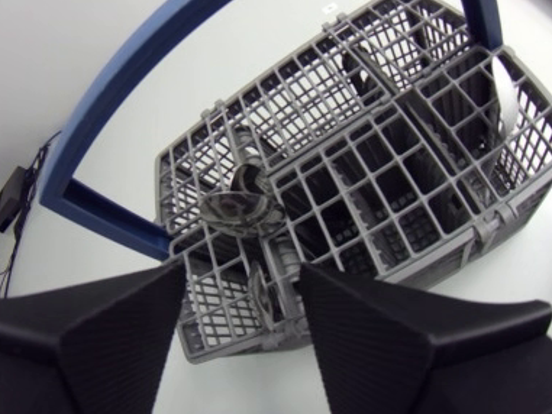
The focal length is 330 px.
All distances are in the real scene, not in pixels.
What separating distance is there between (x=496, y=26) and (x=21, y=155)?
1.07 meters

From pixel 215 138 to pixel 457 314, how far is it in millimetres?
174

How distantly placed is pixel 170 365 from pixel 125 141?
1.226ft

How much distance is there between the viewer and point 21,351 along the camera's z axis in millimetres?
36

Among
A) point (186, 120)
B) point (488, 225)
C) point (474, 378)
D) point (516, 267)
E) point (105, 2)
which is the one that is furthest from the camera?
point (105, 2)

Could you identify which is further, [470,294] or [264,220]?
[470,294]

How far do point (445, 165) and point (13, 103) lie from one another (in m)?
0.90

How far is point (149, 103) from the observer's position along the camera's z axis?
50.5 centimetres

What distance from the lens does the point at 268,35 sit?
15.86 inches

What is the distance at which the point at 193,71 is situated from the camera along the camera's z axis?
0.47 meters

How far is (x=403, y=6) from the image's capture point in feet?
0.51

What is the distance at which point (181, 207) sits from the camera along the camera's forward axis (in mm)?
194

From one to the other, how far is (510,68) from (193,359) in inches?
8.43

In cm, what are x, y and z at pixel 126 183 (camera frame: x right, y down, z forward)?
(-22.3, -3.4, 45.7)

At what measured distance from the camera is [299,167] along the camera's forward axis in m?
0.16

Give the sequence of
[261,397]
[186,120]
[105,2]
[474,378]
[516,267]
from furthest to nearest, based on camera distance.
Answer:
[105,2], [186,120], [261,397], [516,267], [474,378]

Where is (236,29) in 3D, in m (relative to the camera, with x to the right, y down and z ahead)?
(-0.055, -0.272, 0.449)

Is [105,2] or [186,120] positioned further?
[105,2]

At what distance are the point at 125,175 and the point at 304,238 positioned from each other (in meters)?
0.40

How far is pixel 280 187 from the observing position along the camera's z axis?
16.2 centimetres

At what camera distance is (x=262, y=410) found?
241 mm

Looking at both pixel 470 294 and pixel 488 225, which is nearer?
pixel 488 225

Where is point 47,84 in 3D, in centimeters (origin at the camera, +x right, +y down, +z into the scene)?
(-53.8, -28.7, 60.0)
